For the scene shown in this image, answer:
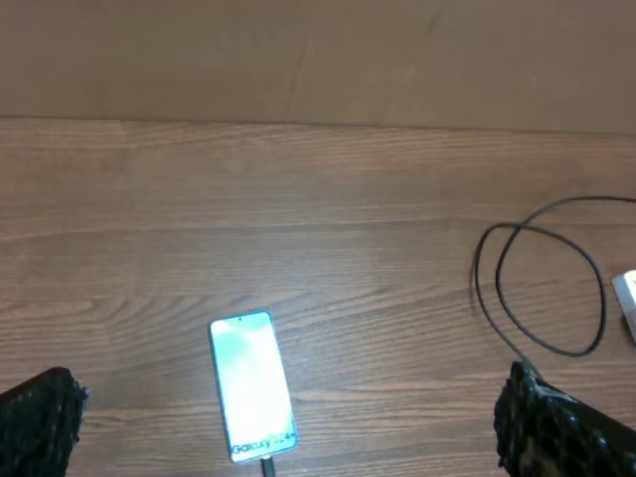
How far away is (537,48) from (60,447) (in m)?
0.67

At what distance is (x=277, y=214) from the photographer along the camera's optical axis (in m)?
0.60

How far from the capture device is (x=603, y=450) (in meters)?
0.07

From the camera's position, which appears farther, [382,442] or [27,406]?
[382,442]

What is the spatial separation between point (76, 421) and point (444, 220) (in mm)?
616

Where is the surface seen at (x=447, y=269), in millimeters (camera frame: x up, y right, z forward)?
(-43, 180, 629)

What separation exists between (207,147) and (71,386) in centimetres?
55.8

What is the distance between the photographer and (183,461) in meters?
0.47

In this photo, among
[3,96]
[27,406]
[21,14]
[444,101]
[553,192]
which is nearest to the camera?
[27,406]

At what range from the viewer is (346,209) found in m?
0.63

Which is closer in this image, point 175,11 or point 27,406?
point 27,406

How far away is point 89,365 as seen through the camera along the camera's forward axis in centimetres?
48.2

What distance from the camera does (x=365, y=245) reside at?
614 millimetres

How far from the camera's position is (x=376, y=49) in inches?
21.79

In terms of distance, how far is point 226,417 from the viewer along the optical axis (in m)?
0.49

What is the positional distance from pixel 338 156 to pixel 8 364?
1.614 ft

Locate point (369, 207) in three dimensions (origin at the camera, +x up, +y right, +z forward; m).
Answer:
(0.044, 0.073, 0.638)

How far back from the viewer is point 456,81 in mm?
623

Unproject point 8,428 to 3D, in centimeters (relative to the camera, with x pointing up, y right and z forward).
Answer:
(-3.2, -5.1, 7.0)

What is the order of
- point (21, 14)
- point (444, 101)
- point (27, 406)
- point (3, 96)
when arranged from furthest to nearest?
1. point (444, 101)
2. point (3, 96)
3. point (21, 14)
4. point (27, 406)

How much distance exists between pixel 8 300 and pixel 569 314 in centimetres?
73.3

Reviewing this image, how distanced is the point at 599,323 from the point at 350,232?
0.38m
